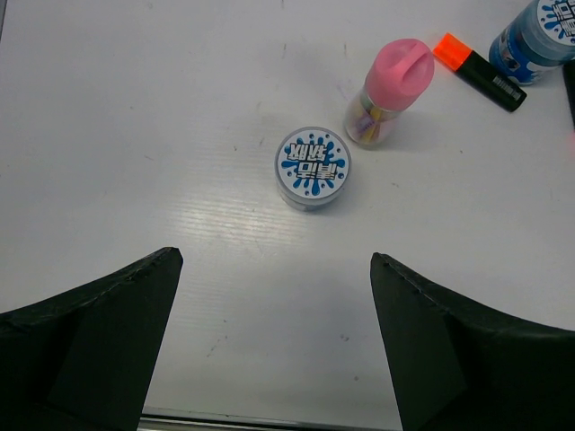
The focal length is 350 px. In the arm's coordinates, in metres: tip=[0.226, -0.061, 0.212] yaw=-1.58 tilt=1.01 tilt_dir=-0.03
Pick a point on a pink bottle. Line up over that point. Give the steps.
Pink bottle: pixel (400, 75)
Going straight down, the gripper lands at: (276, 261)
Offset right in the image: about 0.083 m
Offset up in the image: about 0.122 m
Image right, in the arm's axes = (cos(yaw), sin(yaw)) = (cos(-1.58), sin(-1.58)) = (-0.009, -1.000)
Image up, in the arm's axes = (-sin(yaw), cos(yaw)) = (1.000, -0.009)
Move = offset right * image right + offset up * image up = 0.083 * (-0.009, -1.000) + 0.122 * (1.000, -0.009) = (0.121, -0.084) m
Goal = tip + move = (0.226, -0.061) + (0.121, -0.084) = (0.347, -0.145) m
Distance to move = sqrt(0.121^2 + (-0.084)^2) = 0.147 m
Lined up before moving (within 0.02 m)? 0.147 >= 0.02, so no
